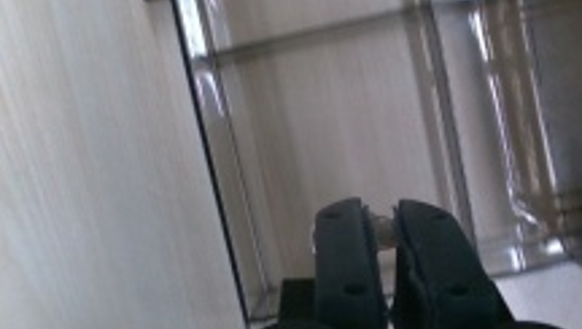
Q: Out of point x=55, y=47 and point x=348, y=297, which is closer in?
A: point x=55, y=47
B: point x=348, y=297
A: B
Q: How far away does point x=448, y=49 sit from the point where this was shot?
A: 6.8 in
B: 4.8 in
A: A
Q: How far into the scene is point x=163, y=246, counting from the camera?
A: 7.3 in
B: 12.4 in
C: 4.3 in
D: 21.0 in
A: A
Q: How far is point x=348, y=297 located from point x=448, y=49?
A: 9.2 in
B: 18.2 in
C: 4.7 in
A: C
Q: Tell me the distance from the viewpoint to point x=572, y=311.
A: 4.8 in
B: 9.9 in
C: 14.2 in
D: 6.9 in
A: D
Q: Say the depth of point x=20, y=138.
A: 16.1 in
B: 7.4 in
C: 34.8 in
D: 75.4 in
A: B
